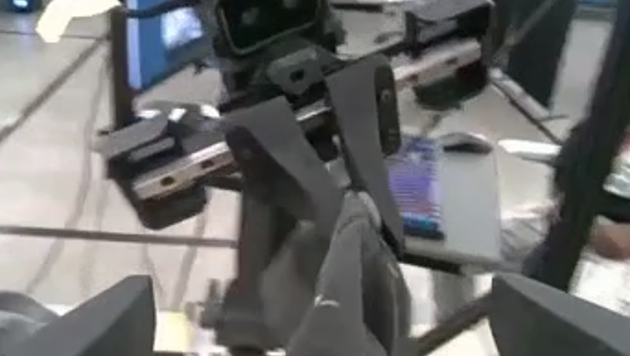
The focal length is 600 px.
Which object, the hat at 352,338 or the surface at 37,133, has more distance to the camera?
The surface at 37,133
